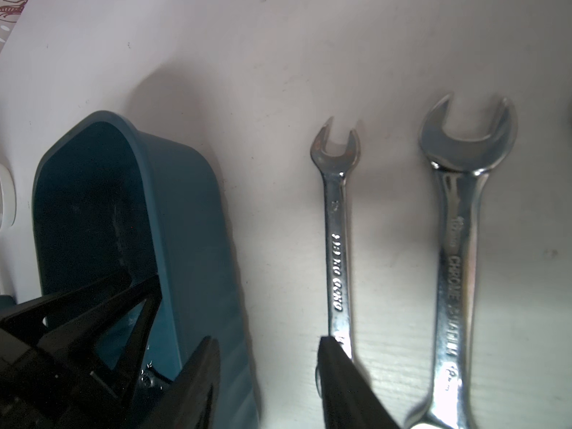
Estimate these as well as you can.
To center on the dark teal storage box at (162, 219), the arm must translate left.
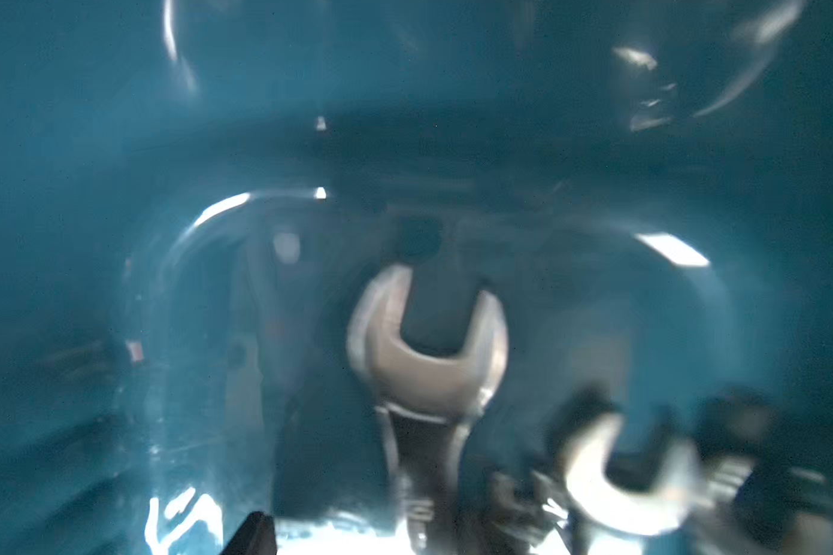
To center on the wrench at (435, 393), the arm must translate right.
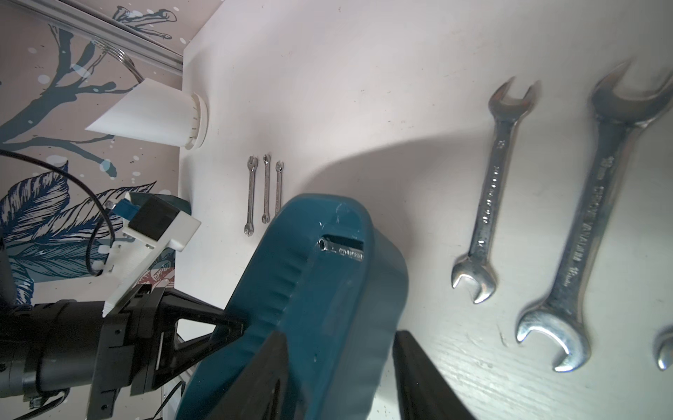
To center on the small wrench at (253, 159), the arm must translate left.
